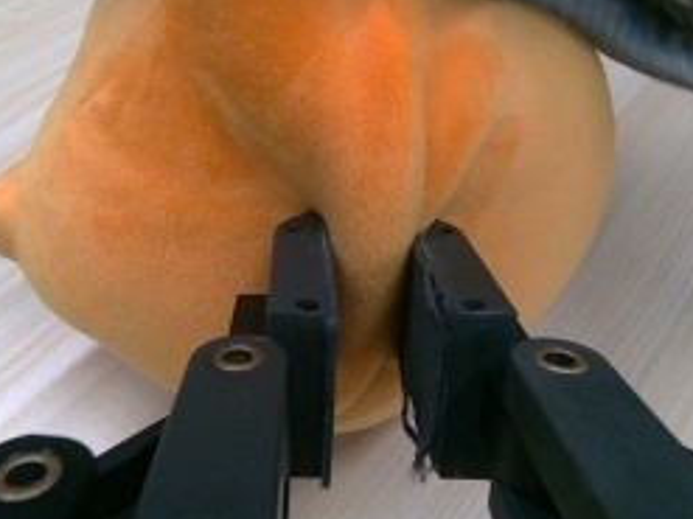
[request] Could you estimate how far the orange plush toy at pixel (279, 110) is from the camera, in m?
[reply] 0.092
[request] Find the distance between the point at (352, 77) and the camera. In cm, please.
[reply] 8.9
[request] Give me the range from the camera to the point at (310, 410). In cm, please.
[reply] 7.9
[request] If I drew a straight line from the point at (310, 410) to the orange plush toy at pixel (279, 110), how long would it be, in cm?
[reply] 4.5
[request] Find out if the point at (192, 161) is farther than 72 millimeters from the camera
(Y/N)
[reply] Y
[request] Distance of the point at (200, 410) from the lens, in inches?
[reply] 2.5
